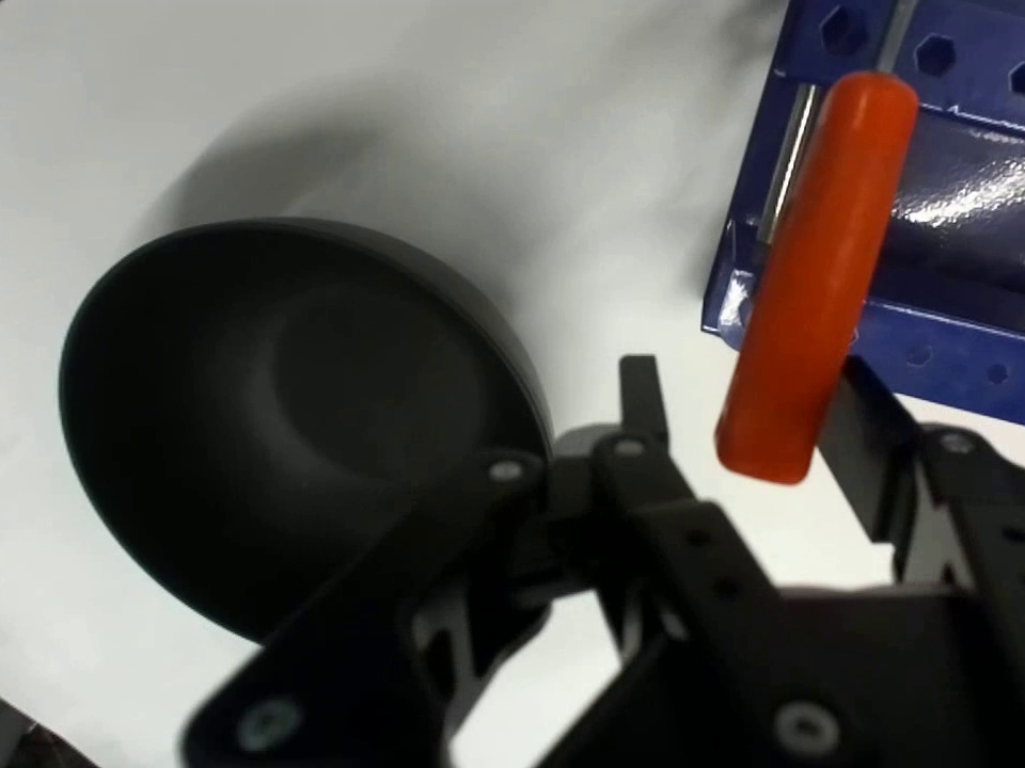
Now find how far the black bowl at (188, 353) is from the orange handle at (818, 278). About 283 mm.
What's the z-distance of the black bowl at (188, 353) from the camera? About 331 mm.
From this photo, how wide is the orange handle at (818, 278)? About 21 mm.
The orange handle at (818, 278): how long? About 86 mm.
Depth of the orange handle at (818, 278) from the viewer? About 156 mm.
